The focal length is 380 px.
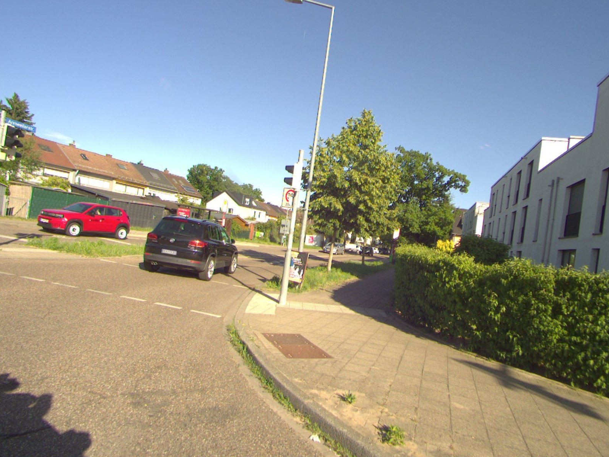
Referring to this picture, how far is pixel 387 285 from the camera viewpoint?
15.9m

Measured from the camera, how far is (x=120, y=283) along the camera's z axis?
8362mm

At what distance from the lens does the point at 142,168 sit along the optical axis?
192 feet

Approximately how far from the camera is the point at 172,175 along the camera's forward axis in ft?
209

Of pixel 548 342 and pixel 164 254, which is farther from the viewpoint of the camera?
pixel 164 254

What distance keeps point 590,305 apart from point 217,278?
953 cm

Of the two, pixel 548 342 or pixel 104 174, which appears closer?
pixel 548 342

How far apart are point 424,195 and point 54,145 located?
155ft

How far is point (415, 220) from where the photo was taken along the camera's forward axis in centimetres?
4680

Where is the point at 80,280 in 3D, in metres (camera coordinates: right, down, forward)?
(-4.67, 1.04, 8.05)

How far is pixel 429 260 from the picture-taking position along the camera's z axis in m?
7.07

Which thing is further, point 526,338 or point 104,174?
point 104,174

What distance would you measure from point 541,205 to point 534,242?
205 centimetres

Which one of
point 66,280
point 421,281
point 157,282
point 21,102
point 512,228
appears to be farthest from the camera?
point 21,102

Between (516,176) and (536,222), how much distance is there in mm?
8248

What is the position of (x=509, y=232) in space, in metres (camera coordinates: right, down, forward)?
(15.46, 0.26, 27.60)

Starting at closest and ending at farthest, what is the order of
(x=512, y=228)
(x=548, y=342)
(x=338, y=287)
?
(x=548, y=342), (x=338, y=287), (x=512, y=228)

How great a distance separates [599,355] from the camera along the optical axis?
4391mm

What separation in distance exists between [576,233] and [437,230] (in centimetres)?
3081

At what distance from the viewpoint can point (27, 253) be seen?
10525mm

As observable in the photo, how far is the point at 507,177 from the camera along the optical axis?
3099 centimetres

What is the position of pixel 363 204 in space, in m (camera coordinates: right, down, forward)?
(2.45, -0.95, 15.44)

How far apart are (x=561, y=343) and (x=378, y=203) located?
37.5 feet
